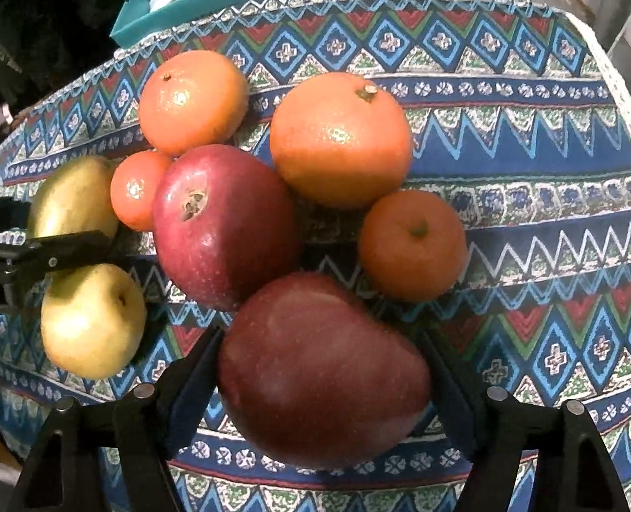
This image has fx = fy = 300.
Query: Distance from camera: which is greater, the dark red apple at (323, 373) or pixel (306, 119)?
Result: pixel (306, 119)
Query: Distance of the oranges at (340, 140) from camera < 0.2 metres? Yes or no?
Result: Yes
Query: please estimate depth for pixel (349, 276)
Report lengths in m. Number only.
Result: 0.15
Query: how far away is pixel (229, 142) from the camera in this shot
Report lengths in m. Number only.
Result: 0.17
